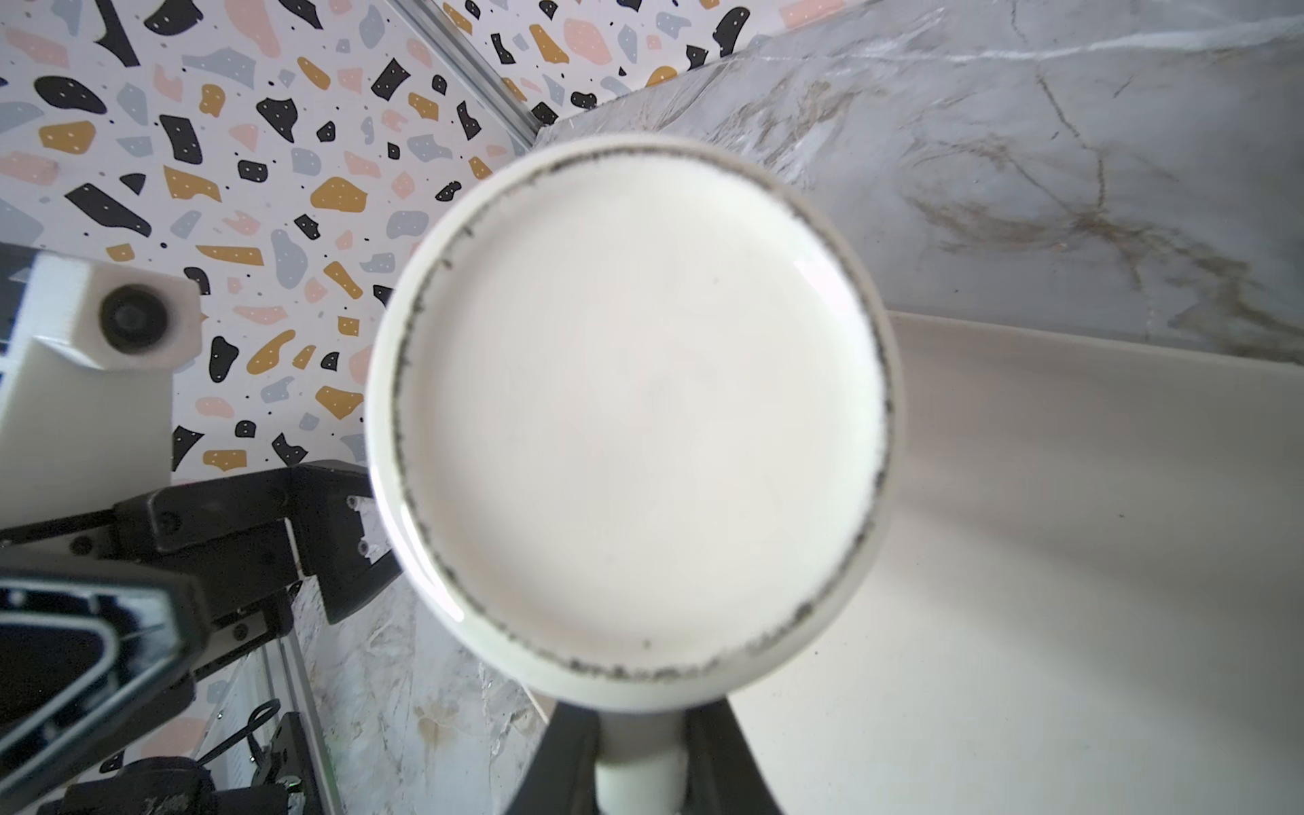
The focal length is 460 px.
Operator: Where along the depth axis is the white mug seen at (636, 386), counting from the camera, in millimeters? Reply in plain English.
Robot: The distance from the camera to the white mug seen at (636, 386) is 64 mm.
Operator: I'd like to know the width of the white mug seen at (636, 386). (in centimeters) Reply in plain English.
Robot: The real-world width of the white mug seen at (636, 386) is close to 7.2 cm.
